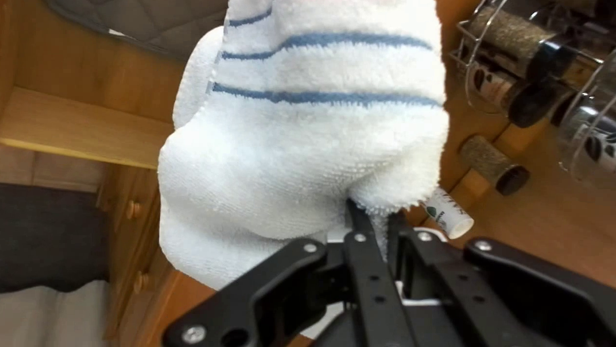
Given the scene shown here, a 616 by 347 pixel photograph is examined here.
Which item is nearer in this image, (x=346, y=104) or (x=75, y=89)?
(x=346, y=104)

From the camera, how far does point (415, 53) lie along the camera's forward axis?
137 mm

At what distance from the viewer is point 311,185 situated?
14.0cm

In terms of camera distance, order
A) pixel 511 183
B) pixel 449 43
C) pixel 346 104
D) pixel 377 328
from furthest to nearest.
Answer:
pixel 511 183
pixel 449 43
pixel 346 104
pixel 377 328

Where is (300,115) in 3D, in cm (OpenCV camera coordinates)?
(-0.3, -2.3, 14.0)

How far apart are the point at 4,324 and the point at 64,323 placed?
0.181 m

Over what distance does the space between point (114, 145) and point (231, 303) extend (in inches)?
16.64

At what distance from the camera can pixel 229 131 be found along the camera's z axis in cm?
15.7

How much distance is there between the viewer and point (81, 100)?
0.497 meters

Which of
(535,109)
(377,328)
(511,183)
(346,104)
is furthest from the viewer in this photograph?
(511,183)

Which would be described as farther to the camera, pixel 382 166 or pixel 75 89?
pixel 75 89

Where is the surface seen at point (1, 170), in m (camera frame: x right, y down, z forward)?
(-0.957, -0.008, 1.120)

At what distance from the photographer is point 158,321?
1.612 feet

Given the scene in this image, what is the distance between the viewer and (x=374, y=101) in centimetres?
13.5

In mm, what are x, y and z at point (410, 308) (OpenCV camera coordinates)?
(27, 35, 93)

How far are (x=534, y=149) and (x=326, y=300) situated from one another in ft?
1.625

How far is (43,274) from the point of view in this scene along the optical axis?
1.397 m

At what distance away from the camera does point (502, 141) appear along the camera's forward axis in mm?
528

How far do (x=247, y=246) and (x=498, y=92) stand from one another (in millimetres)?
305

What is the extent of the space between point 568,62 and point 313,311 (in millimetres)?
323

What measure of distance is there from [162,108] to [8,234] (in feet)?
3.673

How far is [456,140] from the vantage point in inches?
20.10
